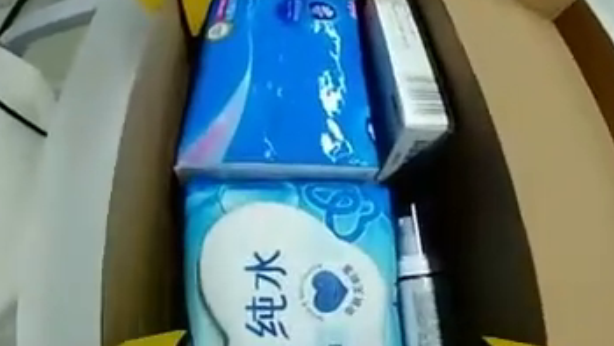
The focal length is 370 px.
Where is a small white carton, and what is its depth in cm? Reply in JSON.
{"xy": [406, 90], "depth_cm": 18.4}
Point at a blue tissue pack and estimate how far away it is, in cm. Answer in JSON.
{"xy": [285, 85], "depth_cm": 18.5}
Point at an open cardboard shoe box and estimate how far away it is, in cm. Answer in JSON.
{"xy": [609, 153], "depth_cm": 20.0}
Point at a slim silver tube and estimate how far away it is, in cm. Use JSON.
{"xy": [425, 320], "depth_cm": 16.6}
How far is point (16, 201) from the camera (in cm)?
21.0
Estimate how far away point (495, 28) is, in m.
0.199
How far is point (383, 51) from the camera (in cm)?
20.2
